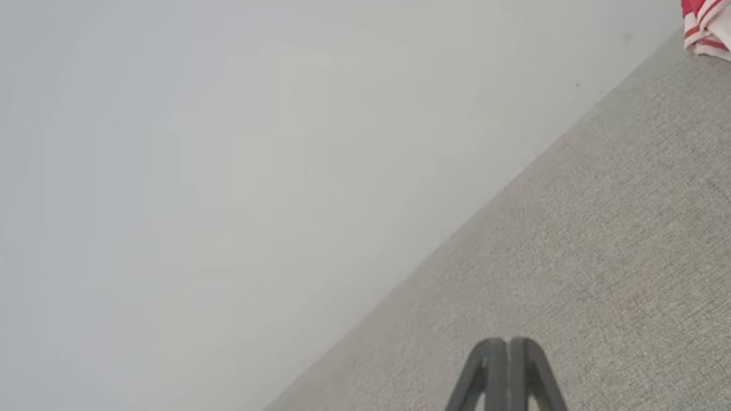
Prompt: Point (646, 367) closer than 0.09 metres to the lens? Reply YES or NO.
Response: NO

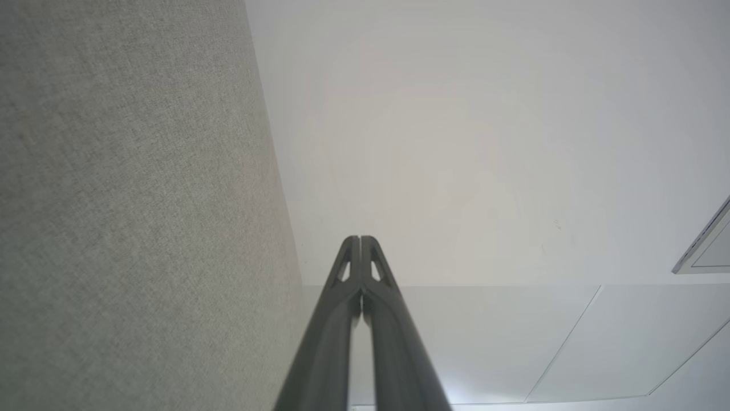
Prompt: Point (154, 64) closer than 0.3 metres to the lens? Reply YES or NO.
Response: YES

